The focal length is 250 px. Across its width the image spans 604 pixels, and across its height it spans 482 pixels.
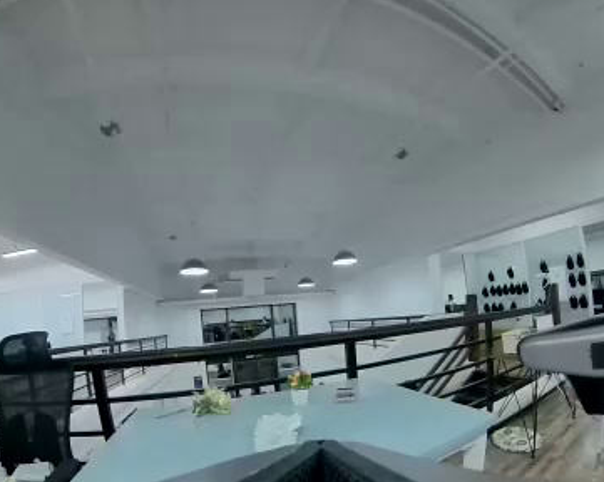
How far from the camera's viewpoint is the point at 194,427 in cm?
67.4

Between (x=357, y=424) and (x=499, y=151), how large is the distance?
4202 millimetres

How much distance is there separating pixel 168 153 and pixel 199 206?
132.0 centimetres

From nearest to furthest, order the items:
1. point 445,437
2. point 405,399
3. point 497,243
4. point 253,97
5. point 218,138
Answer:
point 445,437 < point 405,399 < point 253,97 < point 218,138 < point 497,243

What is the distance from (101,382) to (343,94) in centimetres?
326.2

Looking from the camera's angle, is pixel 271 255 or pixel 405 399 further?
pixel 271 255

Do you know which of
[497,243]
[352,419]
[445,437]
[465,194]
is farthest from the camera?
[497,243]

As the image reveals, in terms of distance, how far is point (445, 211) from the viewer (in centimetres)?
434.8

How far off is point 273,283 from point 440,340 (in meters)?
5.035

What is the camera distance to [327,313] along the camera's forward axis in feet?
24.334

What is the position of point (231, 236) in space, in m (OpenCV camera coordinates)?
(-1.527, -0.124, 5.537)

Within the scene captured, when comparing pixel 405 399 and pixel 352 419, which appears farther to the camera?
pixel 405 399

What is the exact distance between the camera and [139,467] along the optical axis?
40.5 centimetres

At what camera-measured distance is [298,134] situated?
3.286 metres

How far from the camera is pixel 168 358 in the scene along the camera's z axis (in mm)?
1072

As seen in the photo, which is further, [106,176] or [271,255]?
[271,255]

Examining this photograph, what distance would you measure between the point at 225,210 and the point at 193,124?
186.9 centimetres

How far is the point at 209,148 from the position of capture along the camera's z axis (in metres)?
3.309

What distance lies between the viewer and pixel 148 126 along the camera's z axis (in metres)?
2.783

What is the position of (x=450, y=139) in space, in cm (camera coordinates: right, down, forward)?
(203.8, -152.6, 329.9)

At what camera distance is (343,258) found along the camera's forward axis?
4946 mm

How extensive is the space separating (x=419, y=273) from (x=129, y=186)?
547.5 cm

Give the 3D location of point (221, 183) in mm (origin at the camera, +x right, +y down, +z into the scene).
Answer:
(-1234, -925, 3967)
